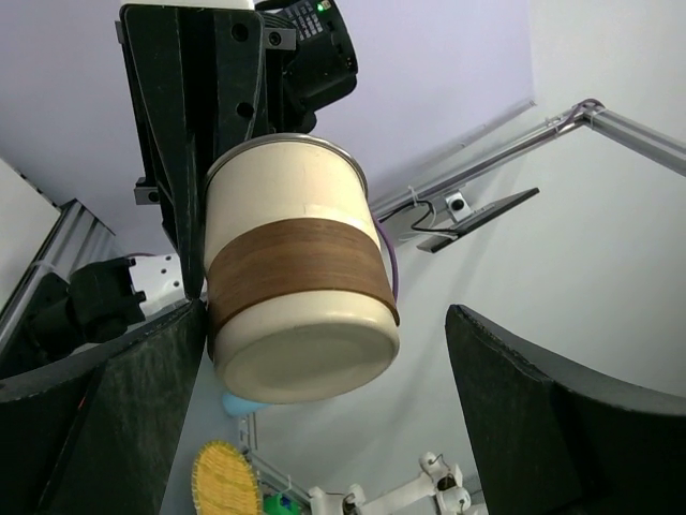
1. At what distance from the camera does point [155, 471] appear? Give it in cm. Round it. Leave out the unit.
11
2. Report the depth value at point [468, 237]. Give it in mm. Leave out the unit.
1102
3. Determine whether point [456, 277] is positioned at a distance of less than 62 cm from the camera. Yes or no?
no
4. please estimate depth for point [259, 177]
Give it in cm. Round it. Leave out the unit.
16
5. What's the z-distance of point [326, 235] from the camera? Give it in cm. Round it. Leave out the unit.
14
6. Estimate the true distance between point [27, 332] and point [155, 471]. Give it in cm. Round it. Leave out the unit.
51
